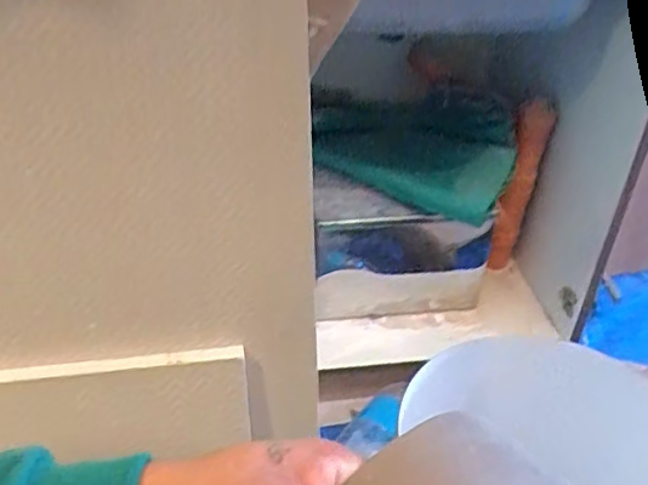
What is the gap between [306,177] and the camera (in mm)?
448

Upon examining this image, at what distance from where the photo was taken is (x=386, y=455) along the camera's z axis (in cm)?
30.0

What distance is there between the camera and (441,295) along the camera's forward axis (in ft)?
4.621

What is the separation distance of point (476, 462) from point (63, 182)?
0.311 m

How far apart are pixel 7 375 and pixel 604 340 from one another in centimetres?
128.8

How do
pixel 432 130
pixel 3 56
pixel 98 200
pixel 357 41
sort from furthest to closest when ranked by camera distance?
pixel 432 130 > pixel 357 41 > pixel 98 200 > pixel 3 56

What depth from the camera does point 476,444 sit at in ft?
1.055

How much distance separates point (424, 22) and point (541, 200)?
0.419 m

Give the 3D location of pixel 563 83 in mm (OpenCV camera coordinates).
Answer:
(424, -282, 1225)

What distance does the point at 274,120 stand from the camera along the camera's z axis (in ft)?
1.373

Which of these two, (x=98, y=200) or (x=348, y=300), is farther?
(x=348, y=300)

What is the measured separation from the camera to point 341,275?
1395 millimetres

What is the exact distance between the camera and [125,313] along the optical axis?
493mm

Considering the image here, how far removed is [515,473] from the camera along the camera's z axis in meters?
0.316

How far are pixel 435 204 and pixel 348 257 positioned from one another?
0.210 m

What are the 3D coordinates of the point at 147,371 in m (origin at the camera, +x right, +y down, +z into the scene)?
(-0.123, 0.090, 0.485)

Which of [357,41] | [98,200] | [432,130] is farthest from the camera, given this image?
[432,130]

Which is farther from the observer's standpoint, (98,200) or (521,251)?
(521,251)

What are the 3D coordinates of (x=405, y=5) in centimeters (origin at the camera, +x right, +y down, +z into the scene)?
(14.3, -41.4, 120.9)

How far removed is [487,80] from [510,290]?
16.48 inches

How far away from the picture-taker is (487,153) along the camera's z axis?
128.4cm

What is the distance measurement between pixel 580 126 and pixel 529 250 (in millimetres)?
285

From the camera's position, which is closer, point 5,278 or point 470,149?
point 5,278
